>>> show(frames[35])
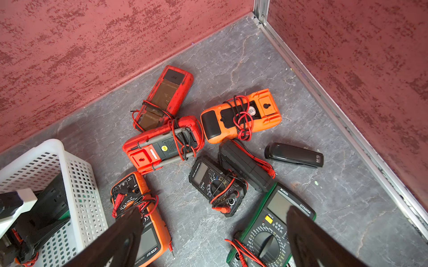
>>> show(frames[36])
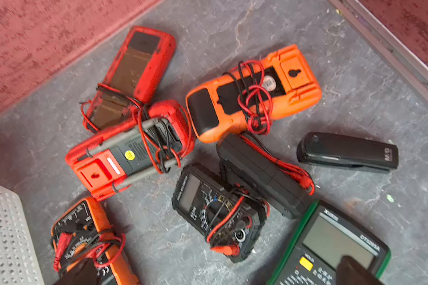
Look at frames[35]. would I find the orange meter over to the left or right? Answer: Left
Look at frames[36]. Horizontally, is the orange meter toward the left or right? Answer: Right
